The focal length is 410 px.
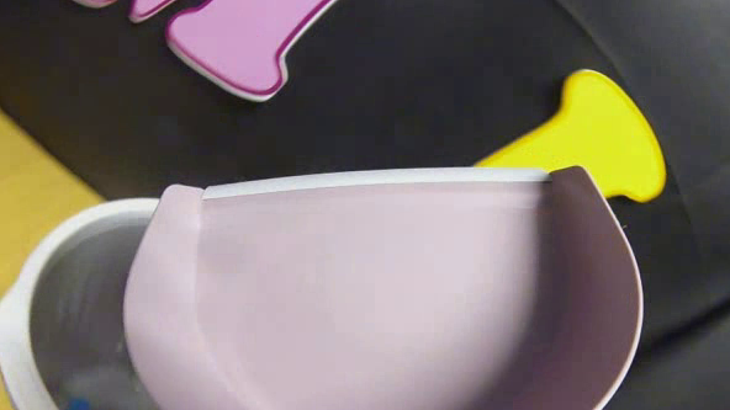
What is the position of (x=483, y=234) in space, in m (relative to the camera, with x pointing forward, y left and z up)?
(0.169, -0.053, -0.014)

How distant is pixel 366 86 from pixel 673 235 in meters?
0.43

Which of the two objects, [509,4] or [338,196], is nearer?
[338,196]

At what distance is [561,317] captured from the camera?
0.472 ft

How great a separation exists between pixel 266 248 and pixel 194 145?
301 mm

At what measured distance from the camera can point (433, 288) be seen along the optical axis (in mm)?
159

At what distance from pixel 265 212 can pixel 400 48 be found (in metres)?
0.23

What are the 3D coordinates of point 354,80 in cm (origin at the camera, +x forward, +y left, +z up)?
(35.0, 1.1, 13.2)

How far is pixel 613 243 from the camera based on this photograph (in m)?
0.14

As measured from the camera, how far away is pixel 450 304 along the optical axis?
0.505 ft

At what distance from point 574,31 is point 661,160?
0.20 metres

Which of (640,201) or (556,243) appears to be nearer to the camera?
(556,243)

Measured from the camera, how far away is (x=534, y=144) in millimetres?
362

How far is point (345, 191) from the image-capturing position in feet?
0.61

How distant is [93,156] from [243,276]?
1.474 ft

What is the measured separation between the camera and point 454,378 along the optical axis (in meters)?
0.14

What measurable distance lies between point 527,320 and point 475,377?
35 mm

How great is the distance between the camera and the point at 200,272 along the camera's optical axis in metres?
0.17

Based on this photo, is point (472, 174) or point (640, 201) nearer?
point (472, 174)

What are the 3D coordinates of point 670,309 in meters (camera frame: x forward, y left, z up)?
(0.436, -0.449, -0.147)

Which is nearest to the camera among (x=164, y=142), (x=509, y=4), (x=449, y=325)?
(x=449, y=325)

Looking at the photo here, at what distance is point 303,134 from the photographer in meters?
0.38

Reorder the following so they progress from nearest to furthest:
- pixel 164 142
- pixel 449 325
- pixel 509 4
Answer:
pixel 449 325, pixel 509 4, pixel 164 142
